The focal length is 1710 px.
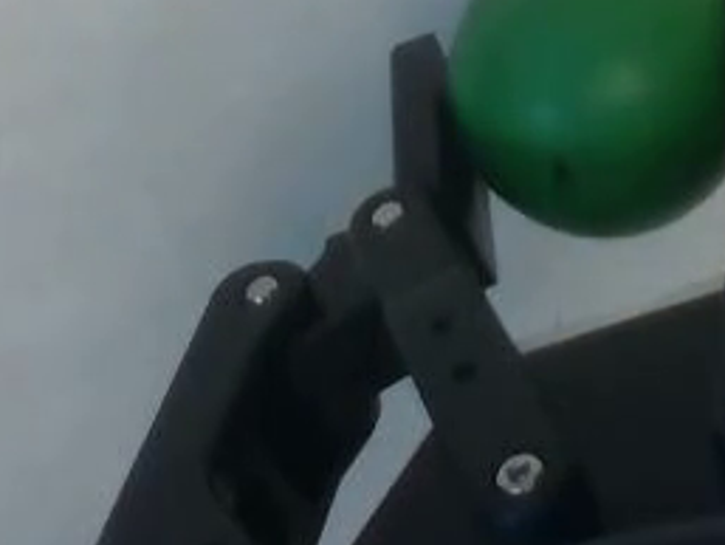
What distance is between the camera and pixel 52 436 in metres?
0.380

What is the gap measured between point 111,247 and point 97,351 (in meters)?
0.028

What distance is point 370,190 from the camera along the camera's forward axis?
0.331 metres

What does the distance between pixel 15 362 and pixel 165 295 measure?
40 millimetres

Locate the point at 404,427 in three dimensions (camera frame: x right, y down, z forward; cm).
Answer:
(1.0, 3.5, 38.4)

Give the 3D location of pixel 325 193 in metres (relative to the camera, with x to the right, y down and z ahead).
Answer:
(-0.007, -0.015, 0.333)

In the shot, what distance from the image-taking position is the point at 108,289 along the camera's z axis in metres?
0.354

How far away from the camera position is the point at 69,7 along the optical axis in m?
0.317

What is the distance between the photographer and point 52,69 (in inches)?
12.80

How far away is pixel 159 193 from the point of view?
0.339 metres

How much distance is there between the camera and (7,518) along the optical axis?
15.64 inches

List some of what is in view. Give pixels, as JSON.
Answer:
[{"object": "ball", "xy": [602, 77]}]

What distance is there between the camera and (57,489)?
15.36 inches
